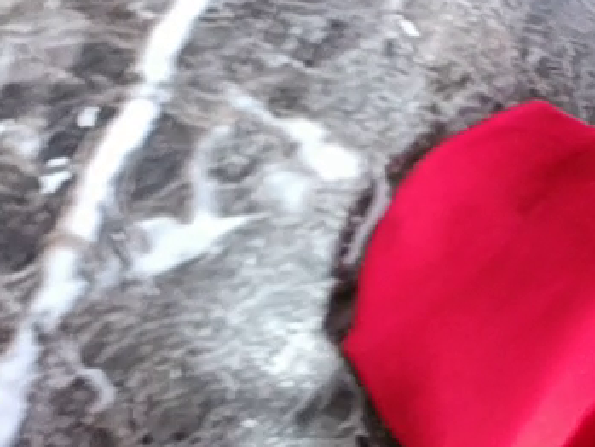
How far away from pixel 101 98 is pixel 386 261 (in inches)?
2.25

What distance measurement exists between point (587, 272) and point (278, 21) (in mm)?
87

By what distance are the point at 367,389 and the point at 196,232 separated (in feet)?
0.143

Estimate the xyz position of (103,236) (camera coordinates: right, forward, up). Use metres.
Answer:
(-0.030, 0.088, -0.002)

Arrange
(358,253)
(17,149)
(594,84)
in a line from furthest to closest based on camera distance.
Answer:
(594,84), (358,253), (17,149)

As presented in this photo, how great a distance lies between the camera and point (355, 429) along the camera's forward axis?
107mm

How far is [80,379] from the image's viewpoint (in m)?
0.087

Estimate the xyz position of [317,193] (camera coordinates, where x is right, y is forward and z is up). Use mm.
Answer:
(4, 102, 5)

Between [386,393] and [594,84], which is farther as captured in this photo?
[594,84]

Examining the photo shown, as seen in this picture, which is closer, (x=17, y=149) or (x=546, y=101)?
(x=17, y=149)

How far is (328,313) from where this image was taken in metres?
0.104

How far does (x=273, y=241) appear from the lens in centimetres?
10.0

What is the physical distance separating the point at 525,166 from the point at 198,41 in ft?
0.233

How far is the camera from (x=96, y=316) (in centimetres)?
8.8

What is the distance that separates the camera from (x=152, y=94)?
9.0 centimetres

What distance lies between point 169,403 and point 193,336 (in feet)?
0.039

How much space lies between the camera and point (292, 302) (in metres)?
0.101

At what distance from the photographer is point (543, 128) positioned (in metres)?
0.119

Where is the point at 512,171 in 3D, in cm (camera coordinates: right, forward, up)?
(4.4, 11.5, 1.1)

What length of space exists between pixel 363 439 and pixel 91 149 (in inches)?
2.85

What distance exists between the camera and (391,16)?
4.22 inches

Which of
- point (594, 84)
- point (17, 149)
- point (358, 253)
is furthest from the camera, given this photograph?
point (594, 84)
